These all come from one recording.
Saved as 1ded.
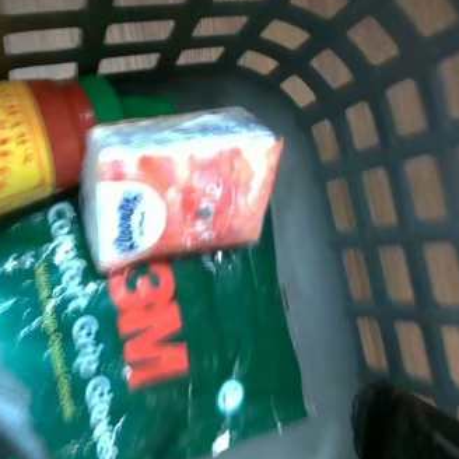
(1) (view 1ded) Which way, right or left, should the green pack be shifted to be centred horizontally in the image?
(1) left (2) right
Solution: (2)
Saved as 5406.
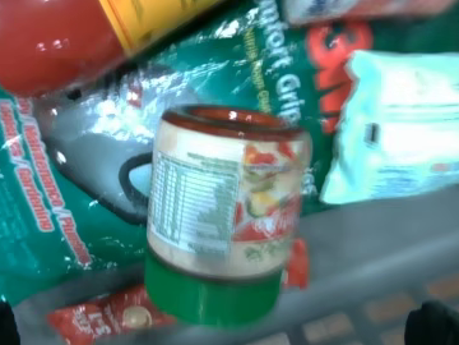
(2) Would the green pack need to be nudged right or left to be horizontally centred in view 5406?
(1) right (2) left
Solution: (1)
